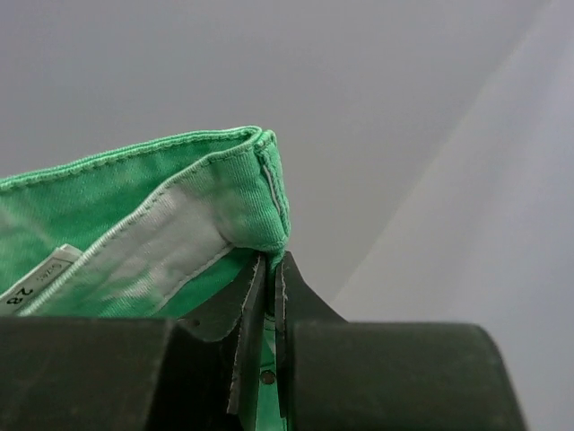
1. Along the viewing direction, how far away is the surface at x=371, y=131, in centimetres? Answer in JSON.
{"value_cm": 41.8}
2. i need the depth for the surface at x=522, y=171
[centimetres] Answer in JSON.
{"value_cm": 39.3}
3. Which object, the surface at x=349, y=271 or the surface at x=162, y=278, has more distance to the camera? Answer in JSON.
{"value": "surface at x=349, y=271"}
